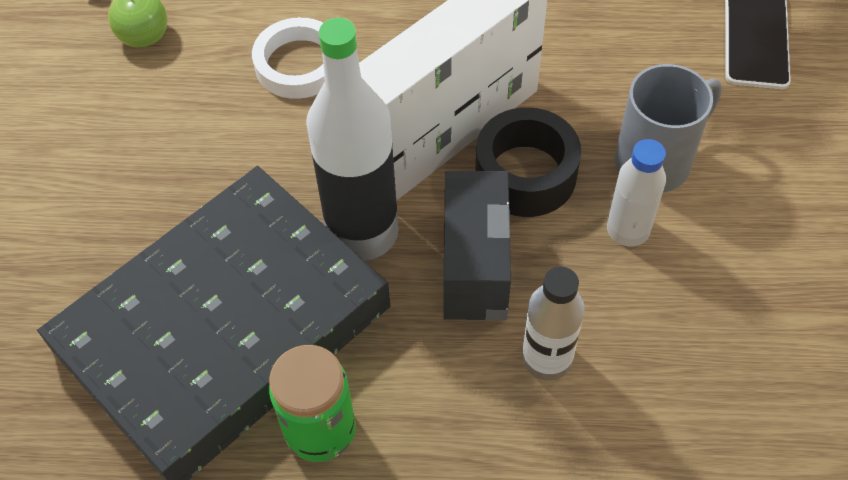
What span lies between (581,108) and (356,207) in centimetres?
32.8

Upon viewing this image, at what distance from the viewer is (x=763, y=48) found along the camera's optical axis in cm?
122.3

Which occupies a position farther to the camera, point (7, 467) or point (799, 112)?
point (799, 112)

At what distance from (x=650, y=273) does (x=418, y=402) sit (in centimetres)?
27.5

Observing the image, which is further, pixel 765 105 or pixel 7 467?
pixel 765 105

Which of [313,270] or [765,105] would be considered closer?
[313,270]

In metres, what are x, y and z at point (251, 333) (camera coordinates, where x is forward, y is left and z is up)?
(0.991, 0.162, -0.088)

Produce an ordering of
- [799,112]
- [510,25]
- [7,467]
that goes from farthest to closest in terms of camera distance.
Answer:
[799,112] > [510,25] > [7,467]

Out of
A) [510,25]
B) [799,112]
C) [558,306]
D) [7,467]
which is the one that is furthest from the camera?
[799,112]

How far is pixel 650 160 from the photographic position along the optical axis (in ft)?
3.240

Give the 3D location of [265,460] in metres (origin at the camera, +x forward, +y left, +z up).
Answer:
(0.978, 0.147, -0.205)

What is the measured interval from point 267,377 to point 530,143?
1.308 feet

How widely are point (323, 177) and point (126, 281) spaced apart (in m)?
0.223

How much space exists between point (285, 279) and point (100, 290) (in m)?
0.179

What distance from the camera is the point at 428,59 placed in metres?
1.016

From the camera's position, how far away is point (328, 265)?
40.51 inches

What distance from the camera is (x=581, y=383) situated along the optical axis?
101.3cm

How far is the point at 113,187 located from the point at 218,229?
0.552ft

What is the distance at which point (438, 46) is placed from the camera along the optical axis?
1025 mm

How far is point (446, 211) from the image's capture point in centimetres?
102.6

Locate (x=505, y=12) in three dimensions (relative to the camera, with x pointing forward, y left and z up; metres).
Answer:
(1.047, -0.081, 0.226)

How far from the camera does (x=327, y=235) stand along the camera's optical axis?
104.7cm

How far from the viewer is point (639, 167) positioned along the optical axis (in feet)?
3.261
